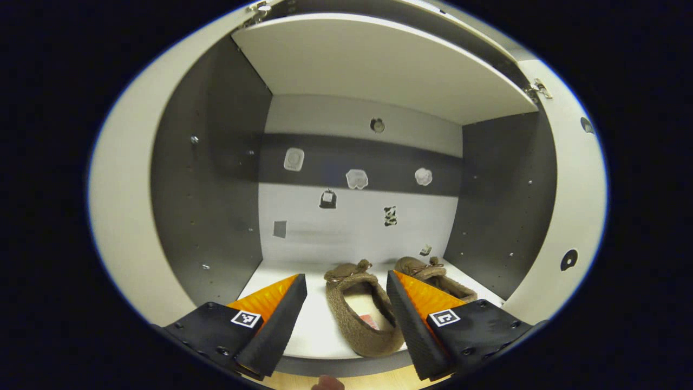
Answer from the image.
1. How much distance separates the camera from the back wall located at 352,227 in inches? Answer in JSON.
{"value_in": 15.2}
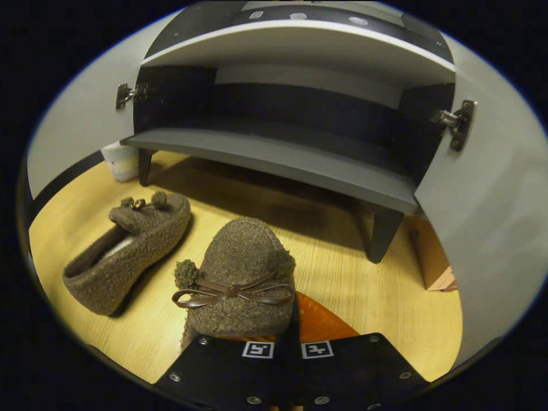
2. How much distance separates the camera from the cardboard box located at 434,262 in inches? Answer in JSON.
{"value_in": 6.5}
